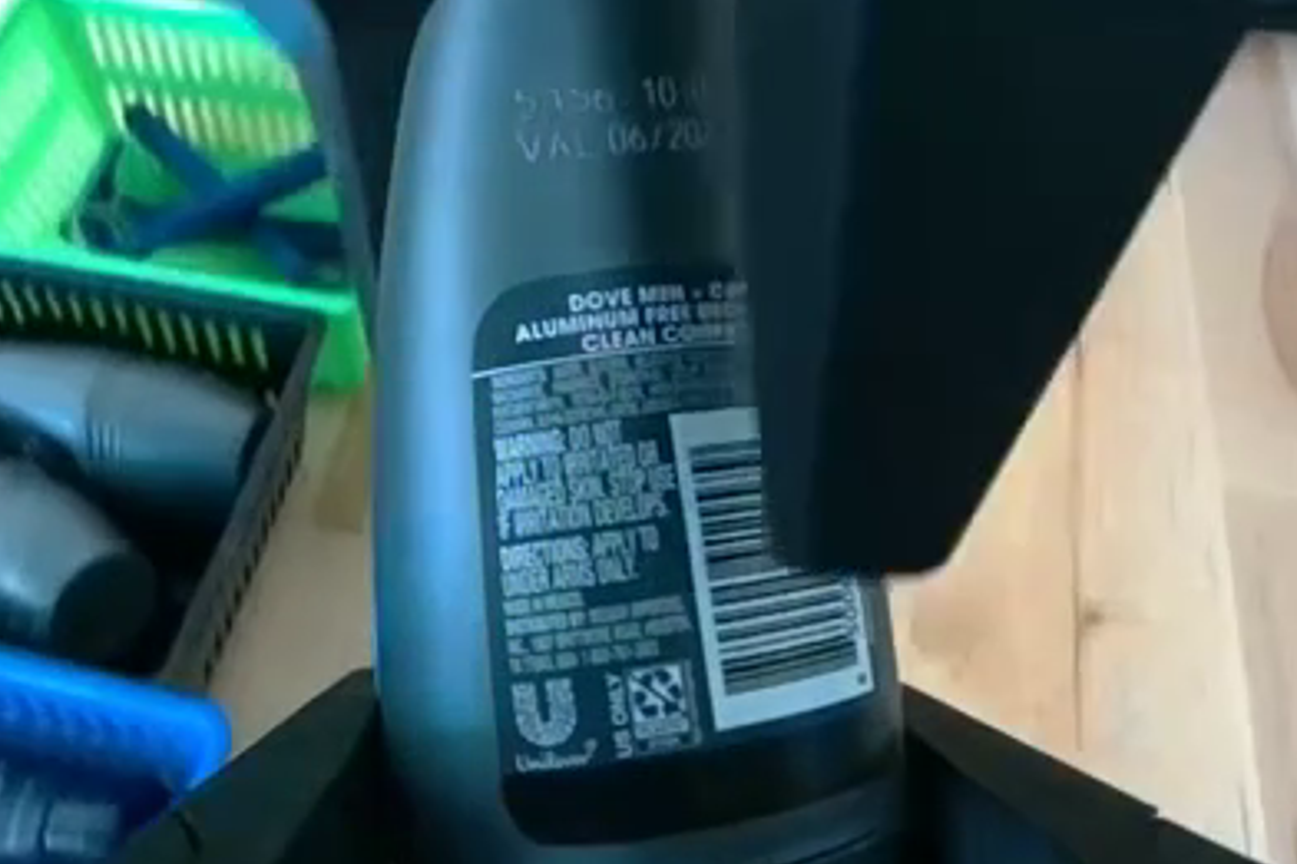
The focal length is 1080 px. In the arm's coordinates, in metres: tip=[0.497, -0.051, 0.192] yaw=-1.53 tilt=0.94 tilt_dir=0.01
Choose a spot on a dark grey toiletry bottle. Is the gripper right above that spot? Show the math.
Dark grey toiletry bottle: at (640, 494)
Where the gripper would land: (630, 724)
Gap right in the image ≈ -0.003 m
Gap up in the image ≈ 0.001 m
Image right, in the arm's axes = (cos(yaw), sin(yaw)) = (cos(-1.53), sin(-1.53)) = (0.041, -0.999)
Image up, in the arm's axes = (-sin(yaw), cos(yaw)) = (0.999, 0.041)
Move = gap right × image right + gap up × image up = -0.003 × (0.041, -0.999) + 0.001 × (0.999, 0.041) = (0.001, 0.003) m
New position = tip + move = (0.497, -0.051) + (0.001, 0.003) = (0.498, -0.048) m
Length of the move = √(0.001² + 0.003²) = 0.003 m
Lined up (within 0.02 m)? 0.003 < 0.02, so yes
